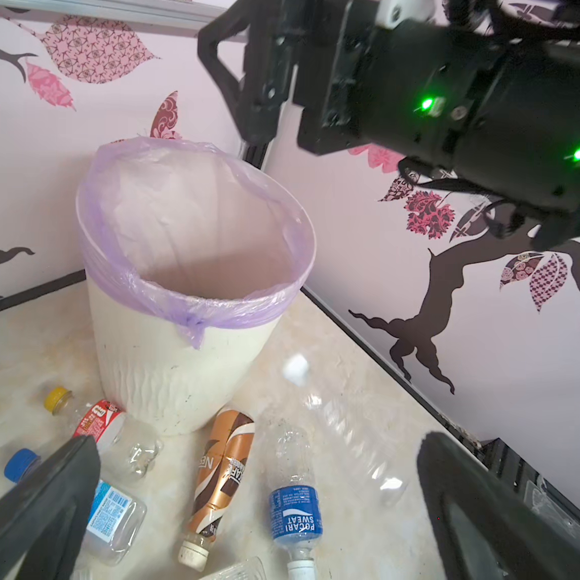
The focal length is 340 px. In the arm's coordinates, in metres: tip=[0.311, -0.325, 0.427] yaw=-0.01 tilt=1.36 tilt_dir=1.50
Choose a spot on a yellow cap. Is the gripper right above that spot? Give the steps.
Yellow cap: pixel (59, 393)
Going straight down, the gripper lands: below the picture
Error right in the picture ≈ -0.159 m
Error up in the picture ≈ 0.203 m
Picture right, in the arm's axes = (cos(yaw), sin(yaw)) = (cos(-0.01), sin(-0.01)) = (1.000, -0.010)
Picture up, in the arm's axes = (-sin(yaw), cos(yaw)) = (0.010, 1.000)
Move = error right × picture right + error up × picture up = -0.159 × (1.000, -0.010) + 0.203 × (0.010, 1.000) = (-0.157, 0.205) m
Goal = tip + move = (0.311, -0.325) + (-0.157, 0.205) = (0.154, -0.120) m
Length of the move = √((-0.157)² + 0.205²) = 0.258 m
Lined up (within 0.02 m)? 0.258 ≥ 0.02, so no
